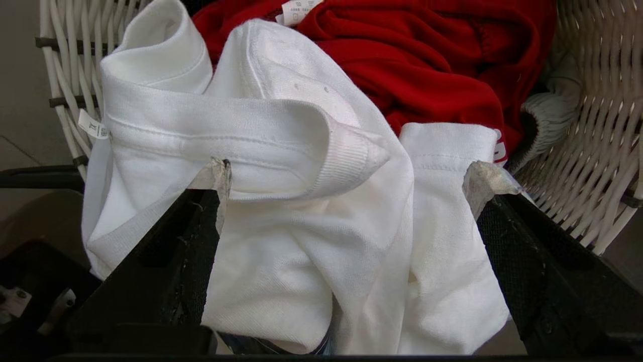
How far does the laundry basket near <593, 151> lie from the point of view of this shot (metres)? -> 0.215 metres.
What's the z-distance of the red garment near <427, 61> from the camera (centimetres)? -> 18.9 centimetres.
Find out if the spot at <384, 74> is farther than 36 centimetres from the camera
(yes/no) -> No.
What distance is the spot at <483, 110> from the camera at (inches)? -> 7.6 inches.
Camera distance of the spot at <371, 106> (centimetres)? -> 16.1 centimetres.
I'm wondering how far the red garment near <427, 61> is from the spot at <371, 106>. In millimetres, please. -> 57 millimetres.
